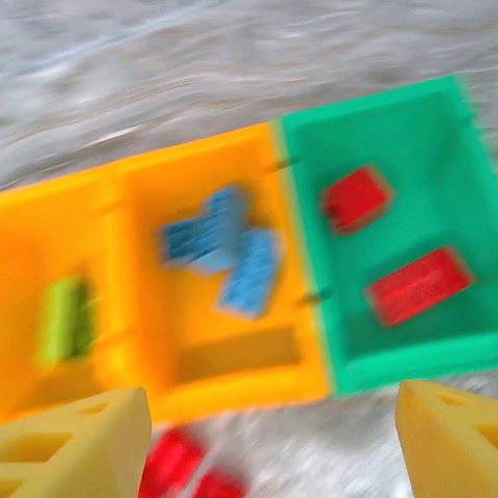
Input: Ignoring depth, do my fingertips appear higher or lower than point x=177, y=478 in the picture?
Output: Higher.
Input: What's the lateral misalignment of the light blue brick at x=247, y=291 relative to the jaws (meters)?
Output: 0.015 m left.
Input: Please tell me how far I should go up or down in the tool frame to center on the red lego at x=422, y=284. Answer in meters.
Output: 0.069 m down.
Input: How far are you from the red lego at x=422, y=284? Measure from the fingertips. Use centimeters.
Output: ~21.3 cm.
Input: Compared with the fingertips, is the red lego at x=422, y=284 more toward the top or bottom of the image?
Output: Top.
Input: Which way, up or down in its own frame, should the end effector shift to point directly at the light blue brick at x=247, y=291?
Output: Down.
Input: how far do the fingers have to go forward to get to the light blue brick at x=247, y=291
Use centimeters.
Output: ~18.7 cm.
